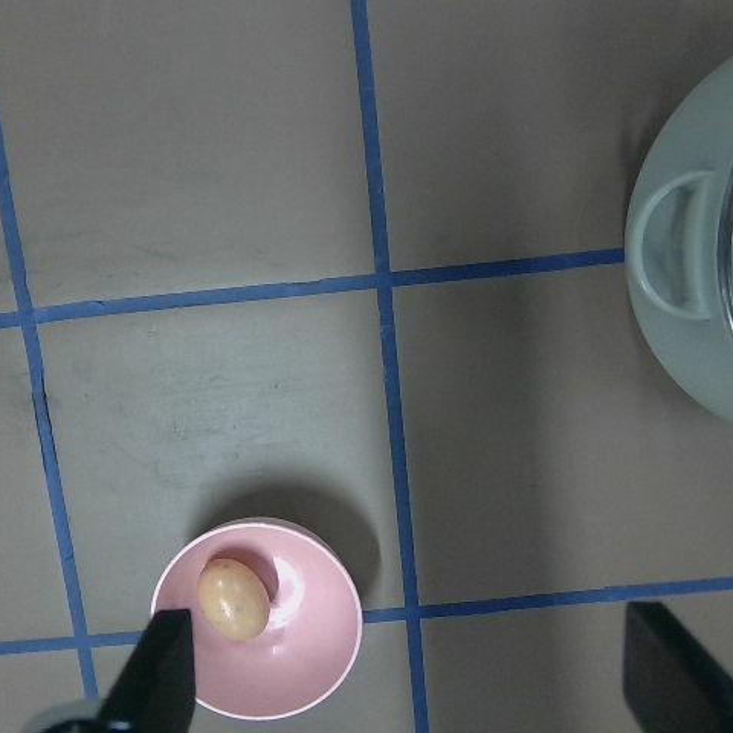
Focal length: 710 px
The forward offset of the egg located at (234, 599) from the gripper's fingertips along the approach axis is 293 mm.
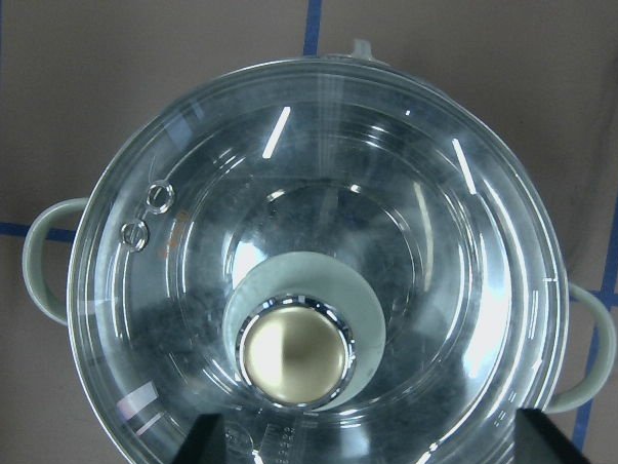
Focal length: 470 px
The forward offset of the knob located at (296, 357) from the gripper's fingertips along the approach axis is 11 mm.
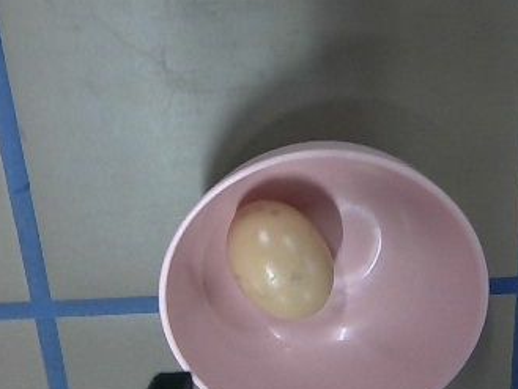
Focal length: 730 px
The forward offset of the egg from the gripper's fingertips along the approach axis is 157 mm.
